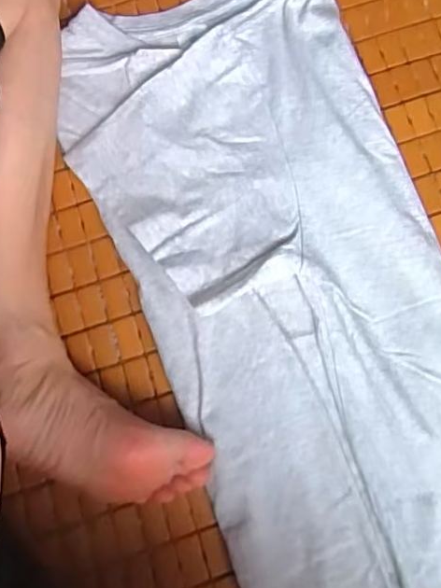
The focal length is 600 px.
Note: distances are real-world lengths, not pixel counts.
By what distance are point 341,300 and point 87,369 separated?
21.6 cm

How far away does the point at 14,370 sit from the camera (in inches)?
18.07

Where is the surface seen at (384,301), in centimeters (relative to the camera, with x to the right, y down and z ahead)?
(13.5, 0.3, 49.7)

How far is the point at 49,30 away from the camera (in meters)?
0.445

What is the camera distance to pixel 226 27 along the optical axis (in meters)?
0.507

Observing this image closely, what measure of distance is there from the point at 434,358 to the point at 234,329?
0.536ft

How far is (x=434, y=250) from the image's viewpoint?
1.627 feet

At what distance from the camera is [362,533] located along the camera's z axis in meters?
0.487

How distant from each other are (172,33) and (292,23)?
4.38 inches

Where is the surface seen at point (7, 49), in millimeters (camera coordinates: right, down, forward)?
(-161, -185, 427)

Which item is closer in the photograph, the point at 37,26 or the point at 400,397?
the point at 37,26

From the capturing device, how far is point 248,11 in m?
0.512

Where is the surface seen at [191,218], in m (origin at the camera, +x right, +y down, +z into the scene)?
(-0.025, -0.065, 0.498)

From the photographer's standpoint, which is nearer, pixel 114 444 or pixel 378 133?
pixel 114 444

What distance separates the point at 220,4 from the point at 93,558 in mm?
478

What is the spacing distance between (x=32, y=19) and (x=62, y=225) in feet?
0.568

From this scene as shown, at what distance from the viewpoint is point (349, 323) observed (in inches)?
18.98

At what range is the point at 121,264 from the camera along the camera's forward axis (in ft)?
1.678

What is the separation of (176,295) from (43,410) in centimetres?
13.0

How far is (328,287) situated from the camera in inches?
18.88
